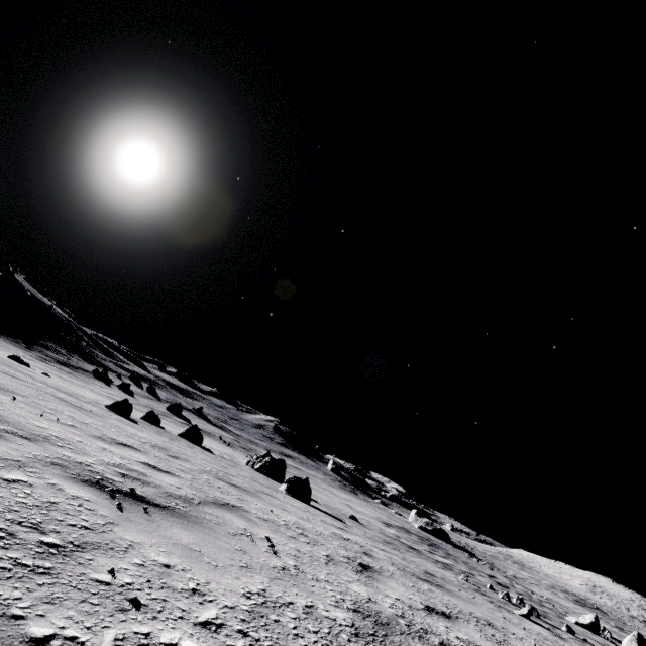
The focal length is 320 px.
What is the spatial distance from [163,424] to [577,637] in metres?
21.9

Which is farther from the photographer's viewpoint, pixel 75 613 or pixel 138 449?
pixel 138 449

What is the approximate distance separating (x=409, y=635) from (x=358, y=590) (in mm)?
709

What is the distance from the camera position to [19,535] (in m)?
1.54

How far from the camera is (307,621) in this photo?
2057 millimetres

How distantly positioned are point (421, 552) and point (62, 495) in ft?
60.0

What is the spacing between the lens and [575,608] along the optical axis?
134 ft

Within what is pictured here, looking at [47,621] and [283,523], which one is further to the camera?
[283,523]

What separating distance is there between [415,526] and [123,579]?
6373 centimetres

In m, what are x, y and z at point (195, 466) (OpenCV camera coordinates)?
(-2.61, 2.93, 6.59)

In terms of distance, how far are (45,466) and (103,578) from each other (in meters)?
1.64

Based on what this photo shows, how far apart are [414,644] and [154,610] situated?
219 cm

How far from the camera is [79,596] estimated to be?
1.32 meters

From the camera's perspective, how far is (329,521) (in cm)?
866

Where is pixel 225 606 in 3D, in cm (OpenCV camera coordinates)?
(-54, 156, 178)

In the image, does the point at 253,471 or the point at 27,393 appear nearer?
the point at 27,393

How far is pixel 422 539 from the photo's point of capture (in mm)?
30359

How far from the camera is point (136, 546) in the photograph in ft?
6.51

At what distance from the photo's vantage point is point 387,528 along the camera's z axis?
2317 centimetres

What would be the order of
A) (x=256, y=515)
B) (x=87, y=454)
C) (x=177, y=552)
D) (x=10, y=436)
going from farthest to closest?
(x=256, y=515) → (x=87, y=454) → (x=10, y=436) → (x=177, y=552)

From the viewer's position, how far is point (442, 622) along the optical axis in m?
3.59

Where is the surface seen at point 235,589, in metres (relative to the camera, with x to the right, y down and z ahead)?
(-0.55, 1.67, 2.02)

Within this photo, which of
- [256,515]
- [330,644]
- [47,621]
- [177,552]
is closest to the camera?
[47,621]
